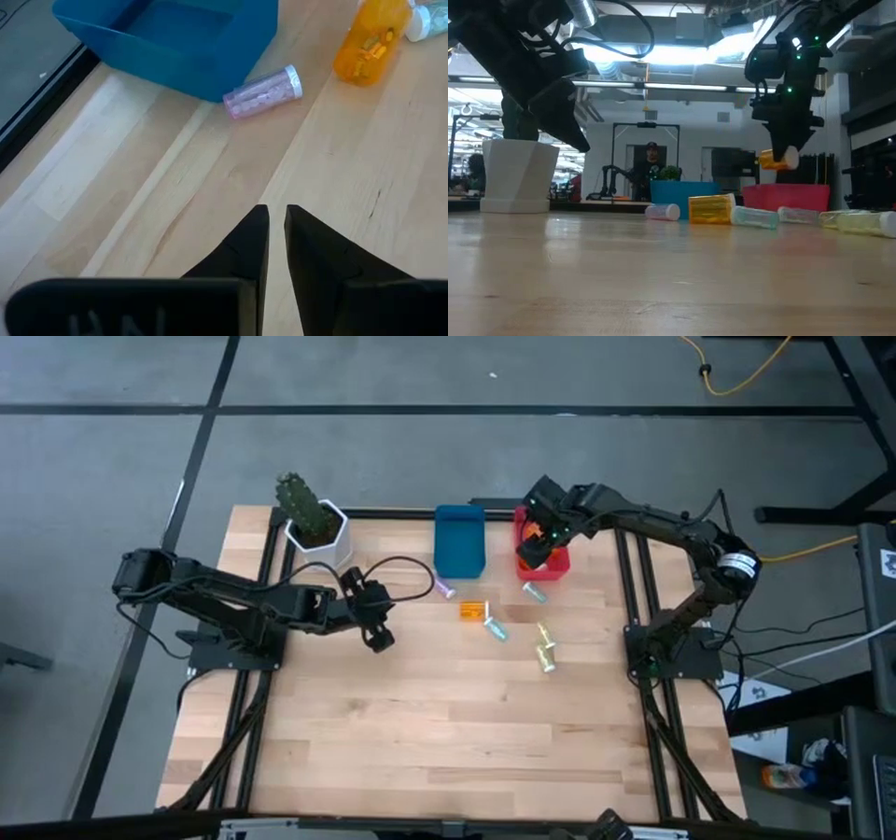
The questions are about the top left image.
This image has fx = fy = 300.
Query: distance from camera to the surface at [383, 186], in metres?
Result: I'd estimate 0.201 m.
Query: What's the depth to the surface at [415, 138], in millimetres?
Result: Approximately 211 mm.
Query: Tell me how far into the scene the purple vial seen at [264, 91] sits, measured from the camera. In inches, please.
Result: That's 9.5 in.
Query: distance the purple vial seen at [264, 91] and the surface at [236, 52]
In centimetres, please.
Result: It's about 3.8 cm.
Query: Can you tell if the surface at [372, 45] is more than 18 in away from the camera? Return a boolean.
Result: false
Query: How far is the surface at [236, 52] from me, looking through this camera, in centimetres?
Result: Its depth is about 24.2 cm.
